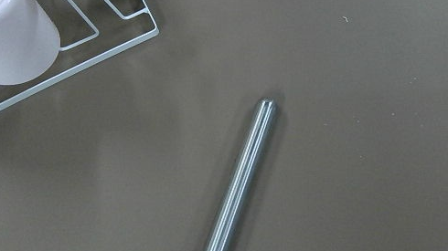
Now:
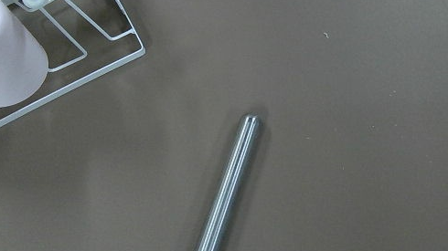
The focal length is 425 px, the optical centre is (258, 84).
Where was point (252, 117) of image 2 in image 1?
[269, 101]
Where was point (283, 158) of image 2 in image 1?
[300, 144]
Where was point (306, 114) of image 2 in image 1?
[324, 100]
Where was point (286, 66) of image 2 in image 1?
[304, 50]
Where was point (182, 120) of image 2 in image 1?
[196, 104]
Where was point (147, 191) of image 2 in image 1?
[160, 175]
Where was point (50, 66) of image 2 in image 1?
[62, 44]
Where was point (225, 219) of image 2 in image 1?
[239, 205]
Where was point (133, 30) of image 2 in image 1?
[146, 9]
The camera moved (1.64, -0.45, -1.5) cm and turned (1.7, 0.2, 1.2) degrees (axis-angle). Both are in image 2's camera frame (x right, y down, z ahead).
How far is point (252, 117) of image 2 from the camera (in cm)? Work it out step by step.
Match in image 1: (269, 101)
Lens distortion: small
Without the rotation = (269, 101) rotated by (-1.7, -0.2, -1.2) degrees = (268, 113)
Disparity in x = 268 - 252 = 16 px
Pixels from centre = 268 - 258 = 10 px
Depth = (focal length * move right - pixels from centre * move ahead) / disparity = (425 * 1.64 - 10 * (-1.5)) / 16 = (697 - (-15)) / 16 = 712 / 16 = 44.5 cm
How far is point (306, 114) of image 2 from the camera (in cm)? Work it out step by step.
Match in image 1: (324, 100)
Lens distortion: small
Without the rotation = (324, 100) rotated by (-1.7, -0.2, -1.2) degrees = (323, 111)
Disparity in x = 323 - 306 = 17 px
Pixels from centre = 323 - 258 = 65 px
Depth = (focal length * move right - pixels from centre * move ahead) / disparity = (425 * 1.64 - 65 * (-1.5)) / 17 = (697 - (-97.5)) / 17 = 794.5 / 17 = 46.7 cm
